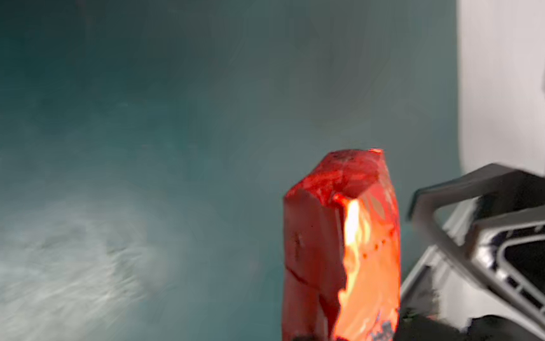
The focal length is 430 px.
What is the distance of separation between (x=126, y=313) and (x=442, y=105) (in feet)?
1.443

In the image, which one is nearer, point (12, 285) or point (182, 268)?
point (12, 285)

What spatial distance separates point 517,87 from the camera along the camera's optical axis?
57.3 centimetres

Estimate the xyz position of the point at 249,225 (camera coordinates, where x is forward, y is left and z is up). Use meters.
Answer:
(0.277, 0.012, -0.031)

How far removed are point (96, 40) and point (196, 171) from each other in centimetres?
8.0

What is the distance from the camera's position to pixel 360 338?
0.101 metres

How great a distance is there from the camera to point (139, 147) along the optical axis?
0.212 metres

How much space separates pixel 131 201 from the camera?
0.698 feet

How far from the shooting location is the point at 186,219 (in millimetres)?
238

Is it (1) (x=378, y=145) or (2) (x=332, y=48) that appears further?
(1) (x=378, y=145)

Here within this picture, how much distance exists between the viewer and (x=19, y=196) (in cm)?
17.7

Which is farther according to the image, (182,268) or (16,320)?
(182,268)

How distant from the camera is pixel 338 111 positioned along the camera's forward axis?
13.33 inches

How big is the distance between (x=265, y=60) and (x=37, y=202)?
144 mm

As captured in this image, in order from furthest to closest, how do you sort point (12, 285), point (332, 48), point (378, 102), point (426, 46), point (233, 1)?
point (426, 46) → point (378, 102) → point (332, 48) → point (233, 1) → point (12, 285)

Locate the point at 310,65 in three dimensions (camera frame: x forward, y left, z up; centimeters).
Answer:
(30.2, -2.8, 7.2)

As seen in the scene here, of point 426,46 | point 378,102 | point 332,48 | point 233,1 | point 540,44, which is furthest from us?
point 540,44

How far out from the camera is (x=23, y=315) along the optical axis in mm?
186

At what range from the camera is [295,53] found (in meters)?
0.288

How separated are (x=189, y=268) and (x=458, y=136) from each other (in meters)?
0.472

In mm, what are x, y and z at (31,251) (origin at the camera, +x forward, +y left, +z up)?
(184, 92, -28)

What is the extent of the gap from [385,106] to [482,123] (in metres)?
0.312

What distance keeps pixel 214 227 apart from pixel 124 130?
7.7 centimetres
